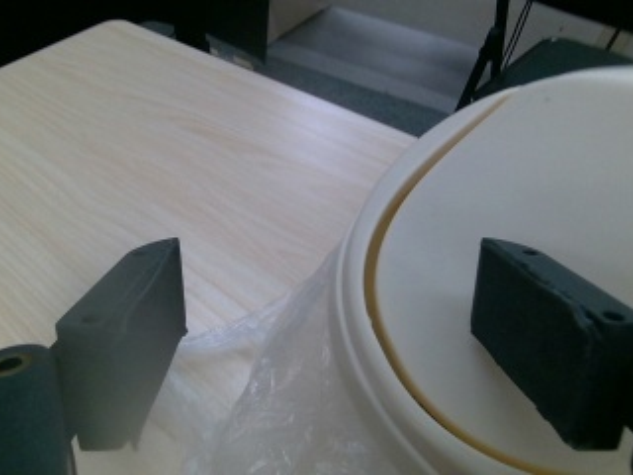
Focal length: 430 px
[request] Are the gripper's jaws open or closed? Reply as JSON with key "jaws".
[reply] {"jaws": "open"}
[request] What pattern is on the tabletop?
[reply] Light wood grain
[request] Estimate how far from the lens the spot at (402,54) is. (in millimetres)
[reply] 1624
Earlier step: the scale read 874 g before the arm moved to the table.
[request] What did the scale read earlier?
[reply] The scale read 874 g.
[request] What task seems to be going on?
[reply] The gripper seems to be reaching for a round white object with a clear plastic bag around it.
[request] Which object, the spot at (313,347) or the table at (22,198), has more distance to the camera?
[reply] table at (22,198)
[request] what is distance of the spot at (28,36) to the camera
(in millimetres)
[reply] 839
